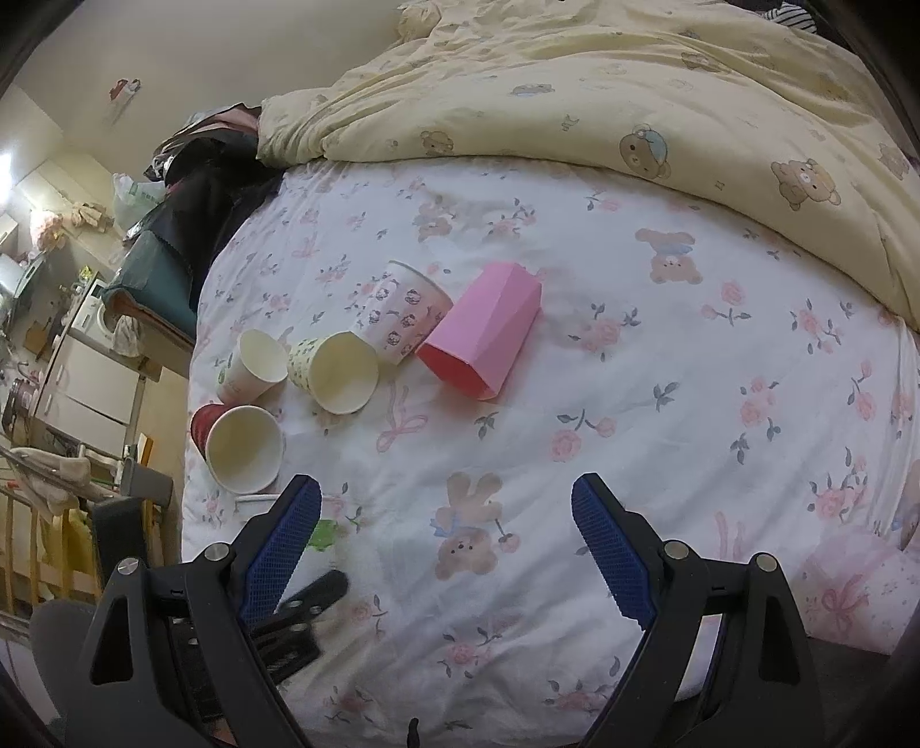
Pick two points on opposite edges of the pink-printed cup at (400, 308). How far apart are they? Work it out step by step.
Real size: about 6.9 cm
Opposite edges: (370, 345), (426, 277)
Size in pixels = sqrt((426 - 370)^2 + (345 - 277)^2) = 88 px
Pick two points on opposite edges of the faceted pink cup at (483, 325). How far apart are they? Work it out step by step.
Real size: about 5.7 cm
Opposite edges: (455, 302), (518, 353)
Size in pixels = sqrt((518 - 455)^2 + (353 - 302)^2) = 81 px
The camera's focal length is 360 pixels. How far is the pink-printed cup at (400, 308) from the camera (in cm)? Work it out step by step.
Depth = focal length * real size / size in pixels = 360 * 6.9 / 88 = 28.2 cm
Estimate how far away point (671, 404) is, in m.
0.194
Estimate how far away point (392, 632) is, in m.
0.203
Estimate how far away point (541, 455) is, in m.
0.226
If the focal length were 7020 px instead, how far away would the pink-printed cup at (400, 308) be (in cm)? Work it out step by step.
Depth = focal length * real size / size in pixels = 7020 * 6.9 / 88 = 550.4 cm
